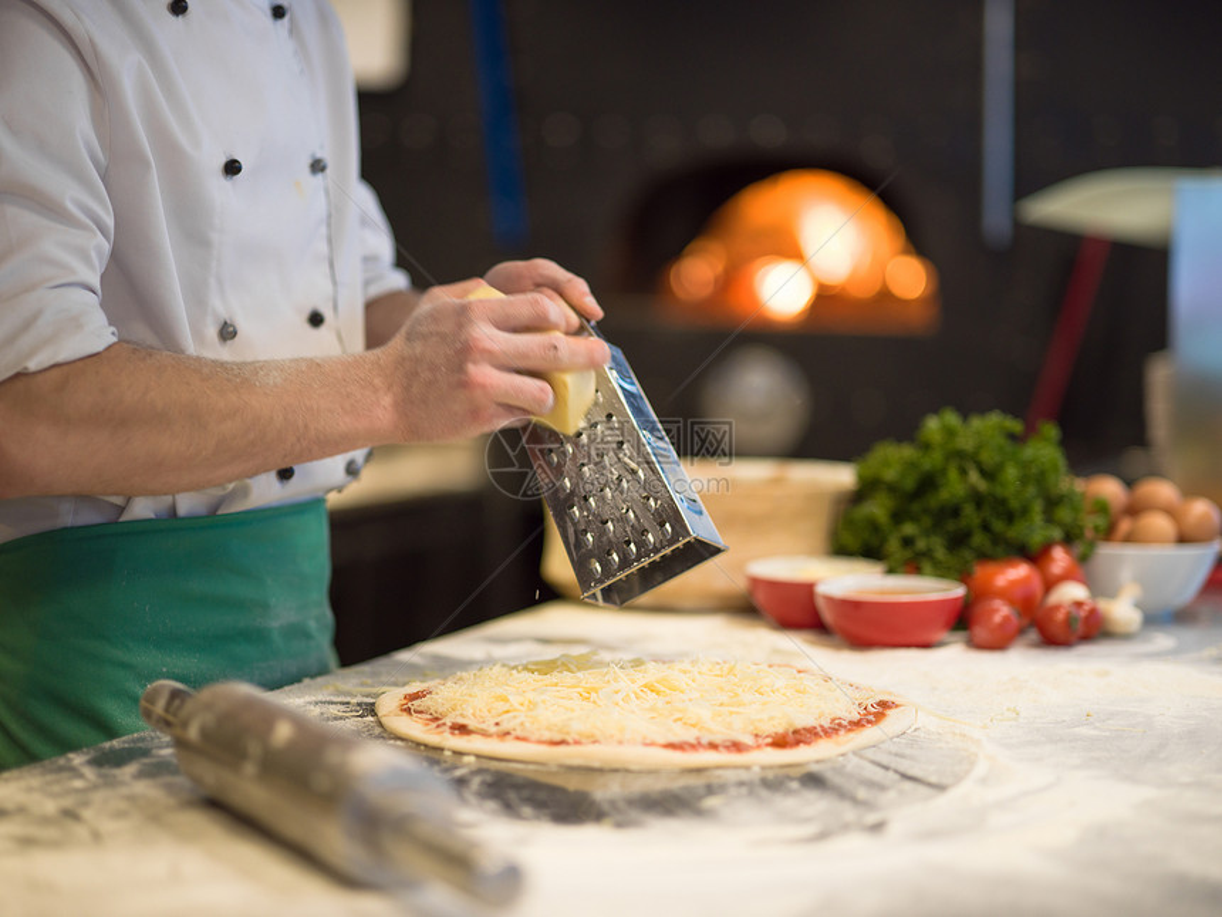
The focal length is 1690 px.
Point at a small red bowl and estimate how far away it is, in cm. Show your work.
Location: (890, 609)
Endpoints: (816, 604), (961, 609)
Size in pixels = sqrt((961 - 816)**2 + (609 - 604)**2) = 145 px
True size ~ 11.0 cm
Distance from the camera = focal length * true size / size in pixels = 1690 * 11.0 / 145 = 128.2 cm
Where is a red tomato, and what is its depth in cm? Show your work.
Location: (1008, 583)
Endpoints: (969, 573), (1043, 593)
Size in pixels = sqrt((1043 - 969)**2 + (593 - 573)**2) = 77 px
True size ~ 6.0 cm
Distance from the camera = focal length * true size / size in pixels = 1690 * 6.0 / 77 = 131.7 cm
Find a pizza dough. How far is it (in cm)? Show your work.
Location: (644, 715)
Endpoints: (375, 707), (912, 715)
Size in pixels = sqrt((912 - 375)**2 + (715 - 707)**2) = 537 px
True size ~ 33.6 cm
Distance from the camera = focal length * true size / size in pixels = 1690 * 33.6 / 537 = 105.7 cm
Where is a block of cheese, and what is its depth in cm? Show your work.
Location: (560, 384)
Endpoints: (485, 285), (581, 418)
Size in pixels = sqrt((581 - 485)**2 + (418 - 285)**2) = 164 px
True size ~ 10.8 cm
Distance from the camera = focal length * true size / size in pixels = 1690 * 10.8 / 164 = 111.3 cm
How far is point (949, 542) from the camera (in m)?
1.365
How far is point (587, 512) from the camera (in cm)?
113.4
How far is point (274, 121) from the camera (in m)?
1.215
